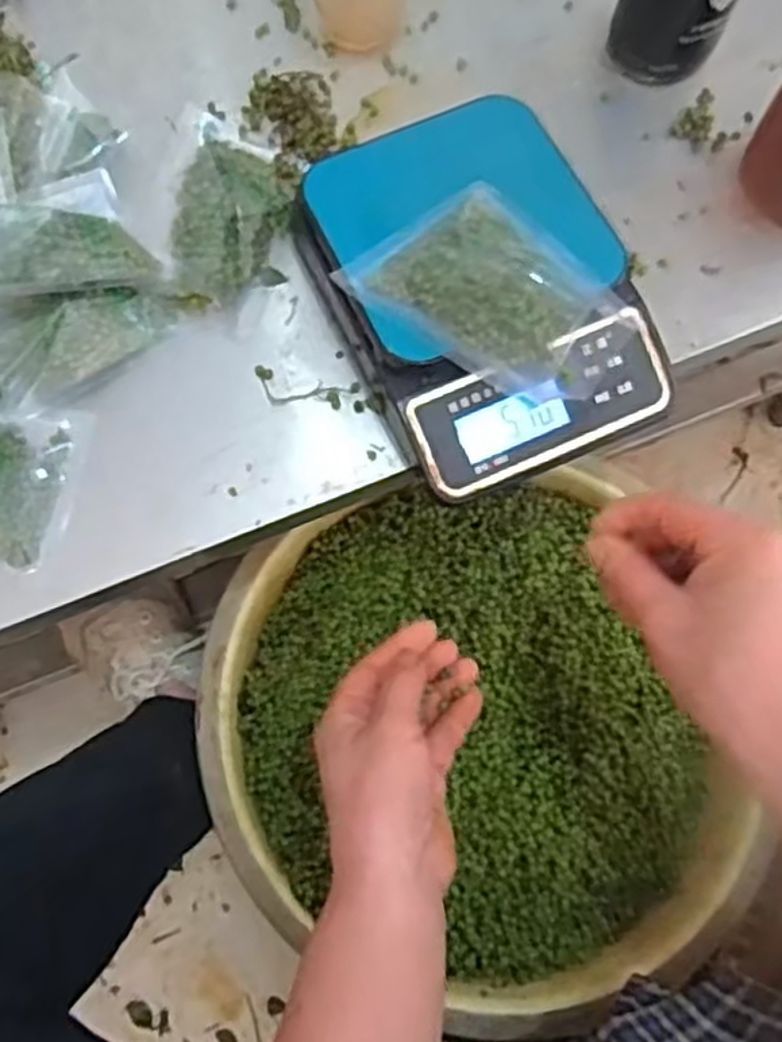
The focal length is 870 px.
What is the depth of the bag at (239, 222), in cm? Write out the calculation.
Endpoints: (252, 145), (198, 299)
Real size ≈ 10.3 cm
Size in the image = √((252 − 198)² + (299 − 145)²) = 163 px
Depth = focal length × real size / size in the image = 870 × 10.3 / 163 = 55.0 cm
